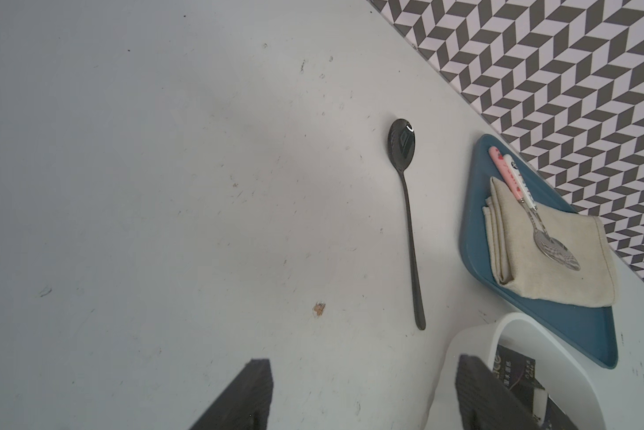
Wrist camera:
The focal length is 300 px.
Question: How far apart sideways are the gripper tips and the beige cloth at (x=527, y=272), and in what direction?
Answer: right by 22.0cm

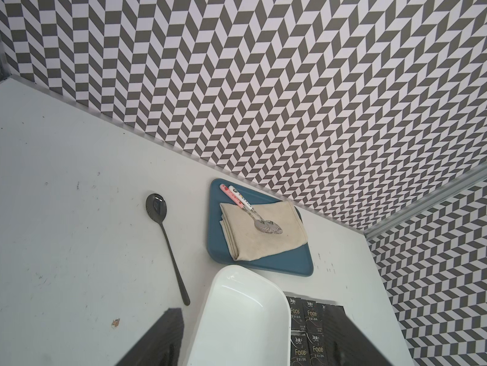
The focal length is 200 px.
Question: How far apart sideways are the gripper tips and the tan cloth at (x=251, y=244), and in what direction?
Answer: right by 2.9cm

